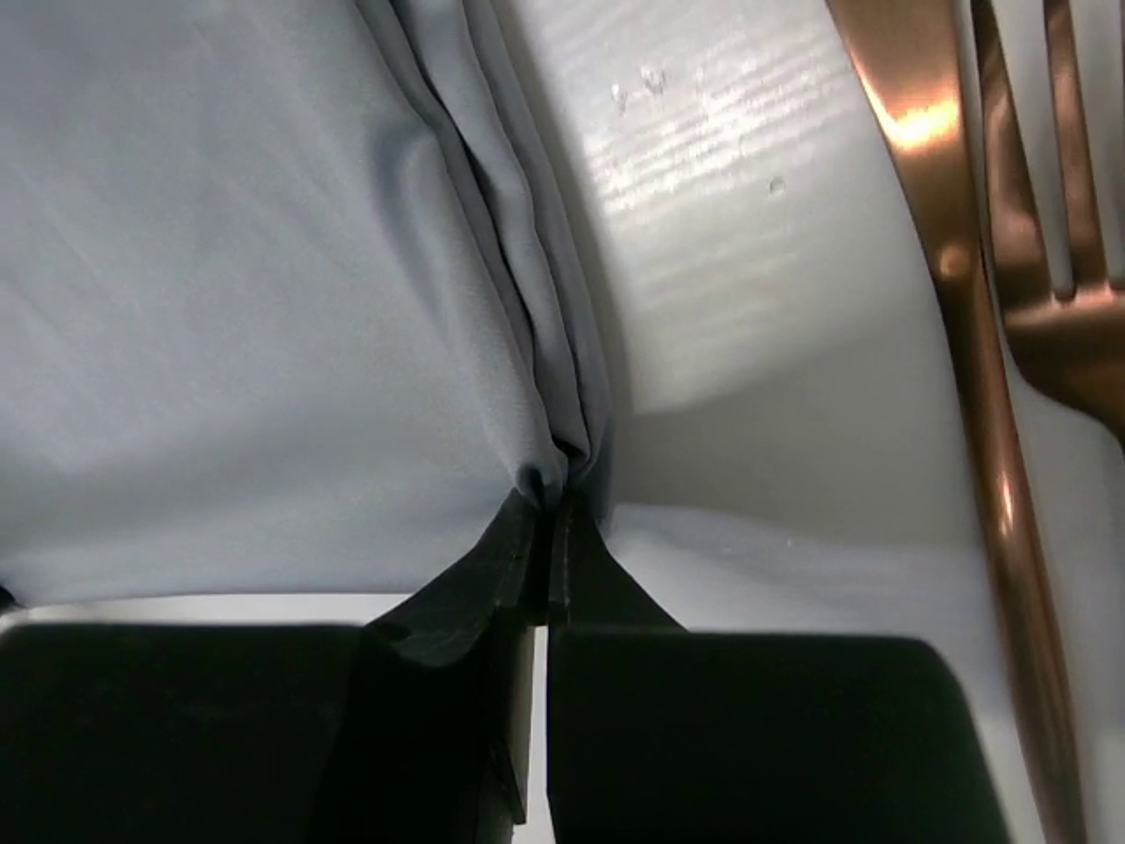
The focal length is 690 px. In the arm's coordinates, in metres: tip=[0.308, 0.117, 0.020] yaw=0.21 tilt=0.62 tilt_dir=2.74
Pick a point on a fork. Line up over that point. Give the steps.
Fork: at (1064, 334)
Going straight down, the gripper lands at: (562, 494)
Error right in the image ≈ 0.078 m
Error up in the image ≈ 0.055 m
Image right, in the arm's axes = (cos(yaw), sin(yaw)) = (cos(0.21), sin(0.21)) = (0.978, 0.208)
Image up, in the arm's axes = (-sin(yaw), cos(yaw)) = (-0.208, 0.978)
Move = error right × image right + error up × image up = 0.078 × (0.978, 0.208) + 0.055 × (-0.208, 0.978) = (0.065, 0.070) m
New position = tip + move = (0.308, 0.117) + (0.065, 0.070) = (0.373, 0.187) m
Length of the move = √(0.065² + 0.070²) = 0.096 m
Lined up before moving (within 0.02 m)? 0.096 ≥ 0.02, so no
